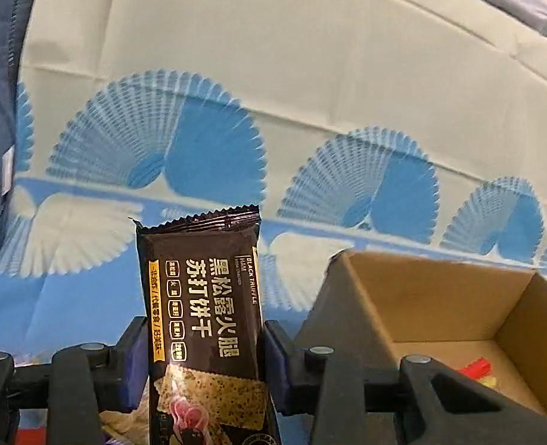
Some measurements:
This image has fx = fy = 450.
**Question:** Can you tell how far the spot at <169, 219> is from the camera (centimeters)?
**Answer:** It's 54.3 centimeters away.

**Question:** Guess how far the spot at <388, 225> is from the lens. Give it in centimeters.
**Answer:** 65.9 centimeters from the camera.

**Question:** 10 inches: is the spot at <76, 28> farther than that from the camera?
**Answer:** yep

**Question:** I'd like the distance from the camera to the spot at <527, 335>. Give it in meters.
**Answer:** Roughly 0.443 meters from the viewpoint.

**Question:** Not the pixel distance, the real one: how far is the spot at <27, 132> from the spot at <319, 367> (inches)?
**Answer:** roughly 18.9 inches

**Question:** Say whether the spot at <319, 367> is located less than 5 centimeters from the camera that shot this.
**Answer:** nope

